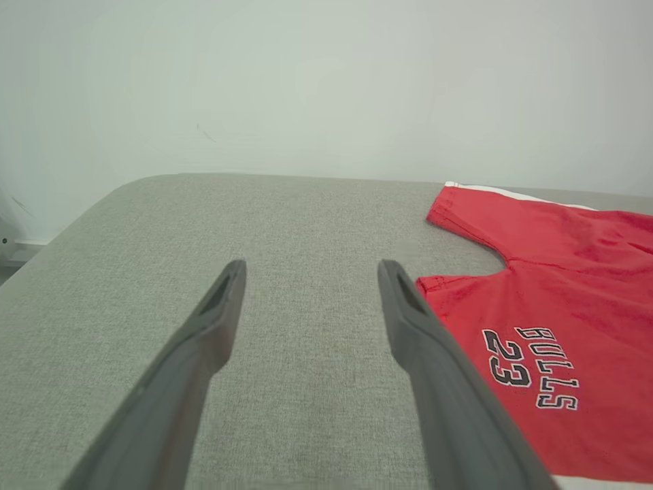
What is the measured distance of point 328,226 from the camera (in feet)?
1.118

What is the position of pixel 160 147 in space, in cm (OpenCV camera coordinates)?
(-31.7, -18.7, 60.5)

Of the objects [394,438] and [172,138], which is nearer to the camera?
[394,438]

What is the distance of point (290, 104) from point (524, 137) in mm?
425

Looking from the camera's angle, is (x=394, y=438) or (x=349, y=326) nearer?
(x=394, y=438)

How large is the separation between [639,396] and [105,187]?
0.821 m

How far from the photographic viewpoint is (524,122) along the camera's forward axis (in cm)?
58.9

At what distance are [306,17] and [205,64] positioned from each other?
7.15 inches

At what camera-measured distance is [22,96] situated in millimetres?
544

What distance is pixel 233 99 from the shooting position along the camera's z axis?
55.9cm

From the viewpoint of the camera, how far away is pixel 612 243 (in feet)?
1.018

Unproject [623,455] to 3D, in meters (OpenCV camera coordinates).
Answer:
(0.167, 0.118, 0.187)

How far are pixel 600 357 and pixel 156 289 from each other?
0.330 meters

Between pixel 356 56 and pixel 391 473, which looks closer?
pixel 391 473

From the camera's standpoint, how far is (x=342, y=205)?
381mm

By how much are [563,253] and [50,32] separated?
78.3 centimetres

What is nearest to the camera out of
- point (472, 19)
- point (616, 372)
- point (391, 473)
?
point (391, 473)

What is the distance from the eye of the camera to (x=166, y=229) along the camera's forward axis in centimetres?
33.4

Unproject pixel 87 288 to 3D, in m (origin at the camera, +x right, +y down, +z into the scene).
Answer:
(-0.204, 0.038, 0.267)

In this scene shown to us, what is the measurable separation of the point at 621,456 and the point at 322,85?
0.559 meters

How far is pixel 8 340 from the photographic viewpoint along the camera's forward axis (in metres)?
0.226

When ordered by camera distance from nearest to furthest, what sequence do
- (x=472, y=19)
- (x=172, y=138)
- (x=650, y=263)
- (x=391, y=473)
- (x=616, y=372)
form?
1. (x=391, y=473)
2. (x=616, y=372)
3. (x=650, y=263)
4. (x=472, y=19)
5. (x=172, y=138)

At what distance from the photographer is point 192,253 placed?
300mm
